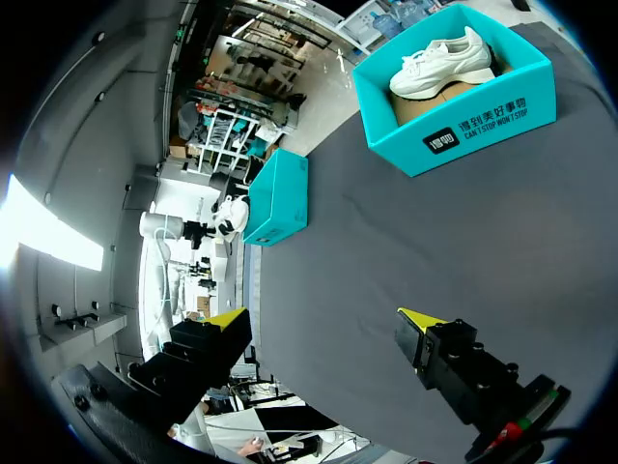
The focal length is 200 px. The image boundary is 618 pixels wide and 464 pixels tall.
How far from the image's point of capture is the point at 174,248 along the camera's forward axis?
3532mm

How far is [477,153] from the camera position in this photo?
27.1 cm

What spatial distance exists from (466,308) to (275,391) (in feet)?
7.214

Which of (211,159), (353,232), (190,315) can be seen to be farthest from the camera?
(211,159)

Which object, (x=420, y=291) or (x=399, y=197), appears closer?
(x=420, y=291)

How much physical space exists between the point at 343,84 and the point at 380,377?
2922 mm

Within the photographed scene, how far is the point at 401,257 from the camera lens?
394 millimetres

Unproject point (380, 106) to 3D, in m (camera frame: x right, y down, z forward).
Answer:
(0.132, -0.306, 0.390)

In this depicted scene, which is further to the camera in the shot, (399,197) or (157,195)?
(157,195)

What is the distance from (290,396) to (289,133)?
376.7 cm

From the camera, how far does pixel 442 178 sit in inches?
13.13

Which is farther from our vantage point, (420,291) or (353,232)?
(353,232)

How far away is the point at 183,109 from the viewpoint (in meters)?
2.142

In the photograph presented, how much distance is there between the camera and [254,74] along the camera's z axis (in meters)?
3.503

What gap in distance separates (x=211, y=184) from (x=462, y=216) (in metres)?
4.930

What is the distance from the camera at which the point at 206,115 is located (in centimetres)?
255.0

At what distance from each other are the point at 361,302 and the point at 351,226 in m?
0.194

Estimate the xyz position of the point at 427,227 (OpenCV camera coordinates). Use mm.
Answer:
(197, -20, 354)

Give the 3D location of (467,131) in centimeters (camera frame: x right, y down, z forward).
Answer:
(23.1, -17.1, 23.4)

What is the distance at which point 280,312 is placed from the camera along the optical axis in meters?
0.799

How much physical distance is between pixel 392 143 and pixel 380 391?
1.672 ft

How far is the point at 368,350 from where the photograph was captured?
41.3cm

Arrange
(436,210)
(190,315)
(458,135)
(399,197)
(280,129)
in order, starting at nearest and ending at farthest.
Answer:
(458,135)
(436,210)
(399,197)
(280,129)
(190,315)
